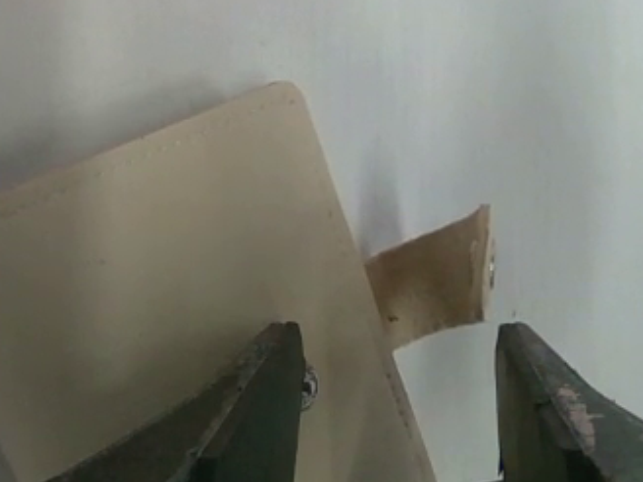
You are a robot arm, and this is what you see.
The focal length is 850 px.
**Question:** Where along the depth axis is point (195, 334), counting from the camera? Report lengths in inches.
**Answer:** 5.9 inches

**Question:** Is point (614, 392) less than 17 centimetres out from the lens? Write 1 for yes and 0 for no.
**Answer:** 0

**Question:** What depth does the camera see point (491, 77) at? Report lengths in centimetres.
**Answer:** 22.3 centimetres

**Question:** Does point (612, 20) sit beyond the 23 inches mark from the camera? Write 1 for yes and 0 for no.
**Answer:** 0

